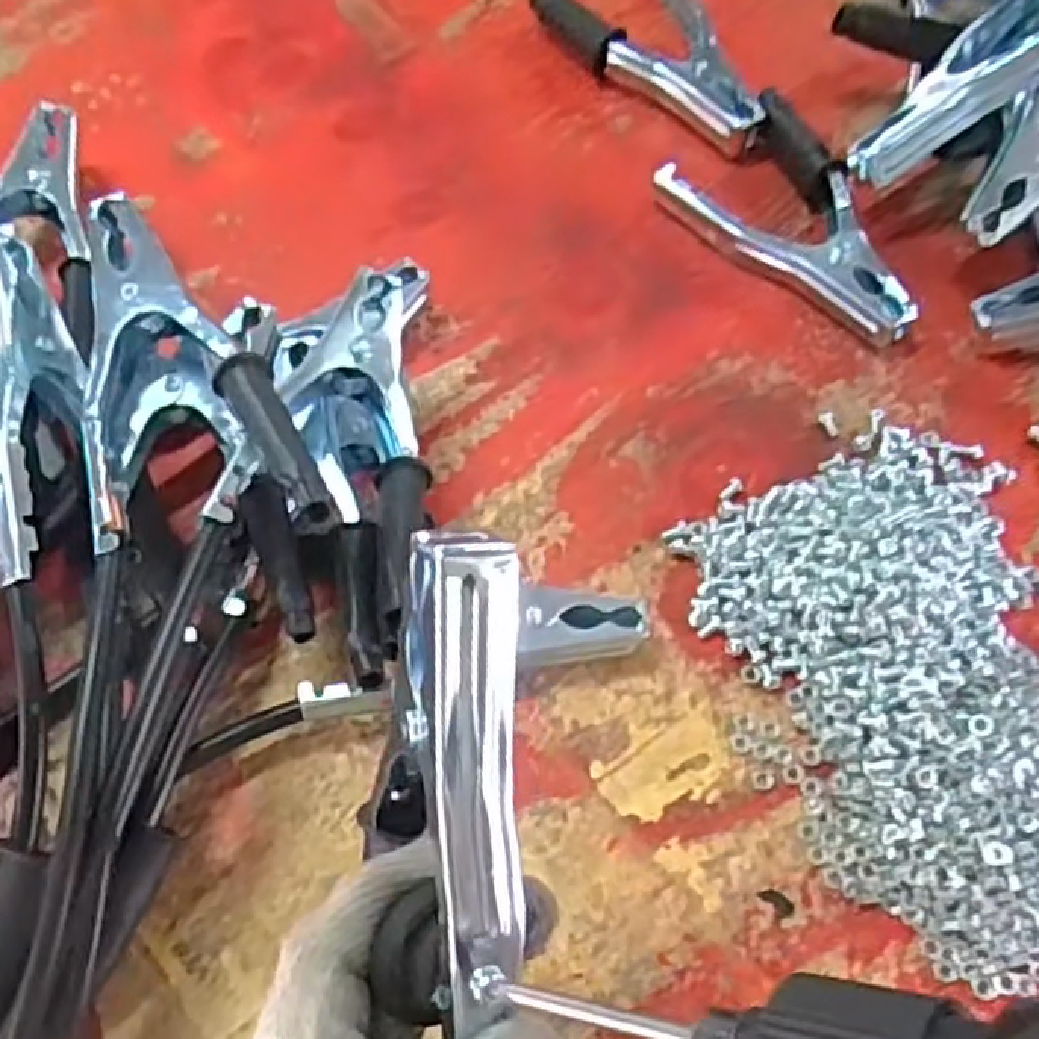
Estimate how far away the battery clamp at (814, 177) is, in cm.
47.6
